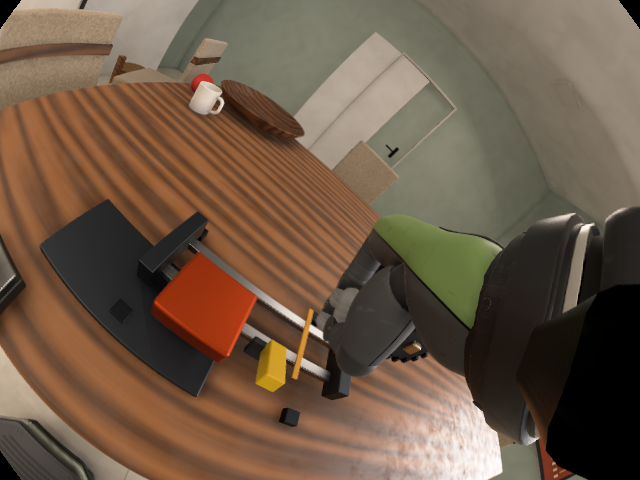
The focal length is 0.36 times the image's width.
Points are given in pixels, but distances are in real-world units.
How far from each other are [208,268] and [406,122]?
317.4 cm

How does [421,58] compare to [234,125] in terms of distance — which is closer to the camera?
[234,125]

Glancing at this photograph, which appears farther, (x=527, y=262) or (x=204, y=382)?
(x=204, y=382)

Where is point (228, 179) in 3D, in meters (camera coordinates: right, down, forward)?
(-0.206, -0.136, 0.481)

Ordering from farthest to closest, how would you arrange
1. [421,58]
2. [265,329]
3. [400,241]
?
[421,58] > [265,329] > [400,241]

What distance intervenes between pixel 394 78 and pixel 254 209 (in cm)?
287.6

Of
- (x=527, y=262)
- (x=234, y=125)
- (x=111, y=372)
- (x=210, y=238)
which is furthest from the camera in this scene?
(x=234, y=125)

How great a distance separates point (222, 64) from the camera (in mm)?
2512

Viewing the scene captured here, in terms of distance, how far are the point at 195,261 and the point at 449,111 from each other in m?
3.408

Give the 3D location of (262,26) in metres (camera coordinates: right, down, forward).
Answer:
(-0.802, -2.977, 2.170)

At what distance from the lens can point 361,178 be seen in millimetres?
1809

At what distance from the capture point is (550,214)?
2370 millimetres

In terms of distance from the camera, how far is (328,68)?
2444 mm

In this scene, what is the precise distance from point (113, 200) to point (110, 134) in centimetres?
18.8

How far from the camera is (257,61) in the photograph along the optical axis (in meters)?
2.472

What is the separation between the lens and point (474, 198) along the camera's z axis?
2.989 meters

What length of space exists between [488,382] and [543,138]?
12.614 feet

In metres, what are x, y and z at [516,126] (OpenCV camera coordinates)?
(2.936, -1.696, 2.261)

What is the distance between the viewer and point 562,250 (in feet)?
0.092

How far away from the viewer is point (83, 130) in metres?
0.236

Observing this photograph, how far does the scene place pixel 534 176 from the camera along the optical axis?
2539 mm

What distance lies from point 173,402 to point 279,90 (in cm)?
338.0

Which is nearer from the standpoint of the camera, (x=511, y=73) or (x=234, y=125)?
(x=234, y=125)
